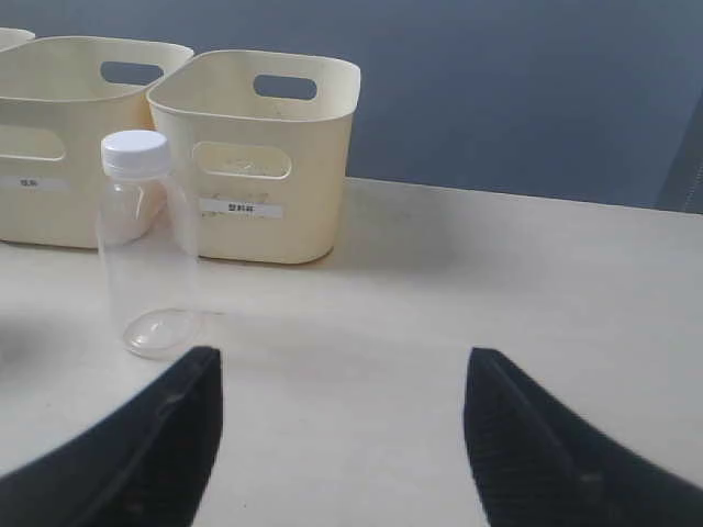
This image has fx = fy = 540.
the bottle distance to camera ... 336mm
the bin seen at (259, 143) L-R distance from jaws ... left by 67mm
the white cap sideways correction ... left by 123mm
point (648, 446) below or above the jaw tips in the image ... below
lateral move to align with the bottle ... left by 122mm
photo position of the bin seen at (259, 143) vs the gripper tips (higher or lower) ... higher
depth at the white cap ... 320mm
